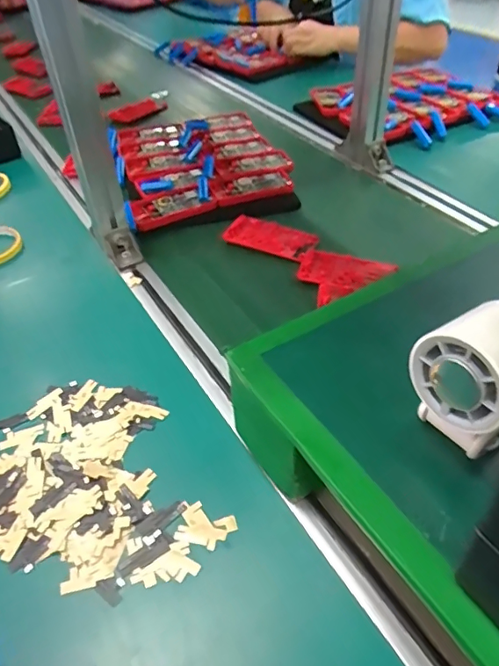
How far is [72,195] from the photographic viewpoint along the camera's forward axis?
0.89m

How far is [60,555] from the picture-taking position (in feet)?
1.31

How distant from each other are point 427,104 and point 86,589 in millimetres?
923

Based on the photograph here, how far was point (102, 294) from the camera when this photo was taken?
1045 mm

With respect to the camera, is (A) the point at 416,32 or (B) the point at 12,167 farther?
(A) the point at 416,32

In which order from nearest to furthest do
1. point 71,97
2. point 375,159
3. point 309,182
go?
point 71,97, point 375,159, point 309,182

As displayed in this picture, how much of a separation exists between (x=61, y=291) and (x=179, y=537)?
75.4cm

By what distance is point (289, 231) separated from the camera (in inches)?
26.89

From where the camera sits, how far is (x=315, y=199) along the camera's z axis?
875mm

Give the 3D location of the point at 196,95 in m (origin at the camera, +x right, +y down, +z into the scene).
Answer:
(-0.113, -0.506, 1.087)

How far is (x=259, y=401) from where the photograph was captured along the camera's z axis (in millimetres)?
387

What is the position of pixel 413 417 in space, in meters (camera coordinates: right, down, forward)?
(0.112, 0.058, 0.348)

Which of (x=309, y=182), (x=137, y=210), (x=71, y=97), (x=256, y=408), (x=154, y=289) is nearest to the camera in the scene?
(x=256, y=408)

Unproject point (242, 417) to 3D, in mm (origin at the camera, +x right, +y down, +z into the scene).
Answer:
(-6, 71, 428)

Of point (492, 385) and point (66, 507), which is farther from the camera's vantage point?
point (66, 507)

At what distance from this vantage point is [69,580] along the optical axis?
15.19 inches

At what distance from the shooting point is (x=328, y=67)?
1151 millimetres

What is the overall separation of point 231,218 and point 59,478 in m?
0.41

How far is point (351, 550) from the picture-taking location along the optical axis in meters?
0.40

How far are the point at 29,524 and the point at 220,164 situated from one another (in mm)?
575

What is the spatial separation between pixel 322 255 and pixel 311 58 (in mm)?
705

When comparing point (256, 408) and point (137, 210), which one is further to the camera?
point (137, 210)

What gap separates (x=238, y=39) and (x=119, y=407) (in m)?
1.10
